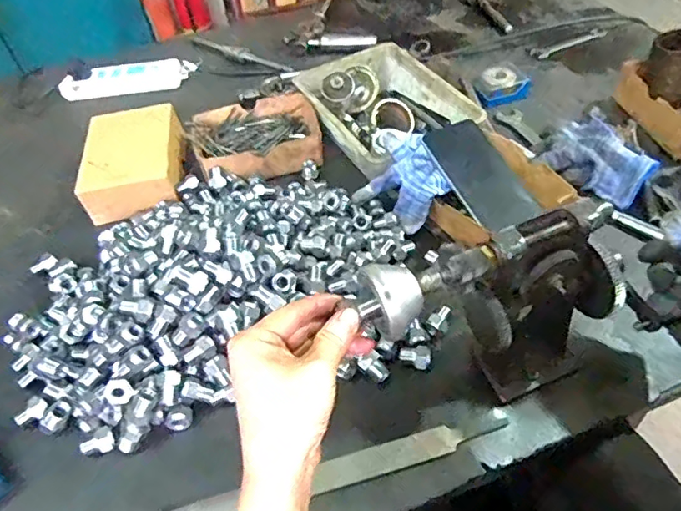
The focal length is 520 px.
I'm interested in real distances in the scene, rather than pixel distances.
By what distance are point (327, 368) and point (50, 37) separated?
2.17 m

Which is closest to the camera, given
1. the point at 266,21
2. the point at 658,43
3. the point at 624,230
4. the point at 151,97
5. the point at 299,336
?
the point at 299,336

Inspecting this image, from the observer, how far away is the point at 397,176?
623 mm

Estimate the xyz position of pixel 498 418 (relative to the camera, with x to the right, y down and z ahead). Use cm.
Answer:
(14.1, 14.5, 46.6)

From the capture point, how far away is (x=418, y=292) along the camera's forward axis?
35.5 cm

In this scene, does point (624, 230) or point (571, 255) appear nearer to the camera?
point (571, 255)

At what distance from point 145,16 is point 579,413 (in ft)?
7.30

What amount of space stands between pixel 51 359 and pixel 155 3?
7.024 feet

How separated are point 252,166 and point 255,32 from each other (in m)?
1.39

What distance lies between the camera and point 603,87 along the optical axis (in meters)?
0.82

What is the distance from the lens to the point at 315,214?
2.000 ft

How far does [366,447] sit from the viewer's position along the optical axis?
459mm

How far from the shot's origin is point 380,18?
102.8cm

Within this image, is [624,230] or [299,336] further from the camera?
[624,230]

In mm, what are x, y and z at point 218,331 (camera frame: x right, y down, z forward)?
(-115, 71, 492)

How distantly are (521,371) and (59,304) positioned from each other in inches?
19.40

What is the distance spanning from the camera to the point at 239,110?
0.77 m

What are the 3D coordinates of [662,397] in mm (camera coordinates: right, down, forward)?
(294, 129, 478)

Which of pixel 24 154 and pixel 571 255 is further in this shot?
pixel 24 154

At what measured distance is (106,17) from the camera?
204.0 cm

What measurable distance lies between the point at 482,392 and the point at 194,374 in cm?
26.7

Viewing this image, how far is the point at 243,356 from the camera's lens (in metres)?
0.32

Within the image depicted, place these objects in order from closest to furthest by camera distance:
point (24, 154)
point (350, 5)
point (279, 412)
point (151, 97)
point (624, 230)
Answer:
point (279, 412) < point (624, 230) < point (24, 154) < point (151, 97) < point (350, 5)
